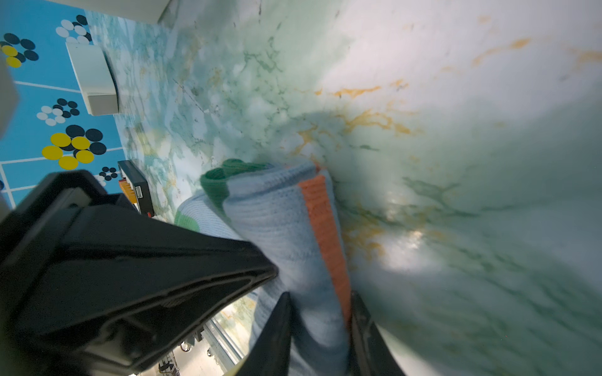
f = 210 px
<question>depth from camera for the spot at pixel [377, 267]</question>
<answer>88 mm</answer>
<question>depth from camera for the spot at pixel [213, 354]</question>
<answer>305 mm</answer>
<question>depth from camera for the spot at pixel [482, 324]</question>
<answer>66 mm</answer>
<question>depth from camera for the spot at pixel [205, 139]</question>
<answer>172 mm</answer>
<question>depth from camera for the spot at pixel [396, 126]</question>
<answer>70 mm</answer>
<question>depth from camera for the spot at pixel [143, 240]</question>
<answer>86 mm</answer>
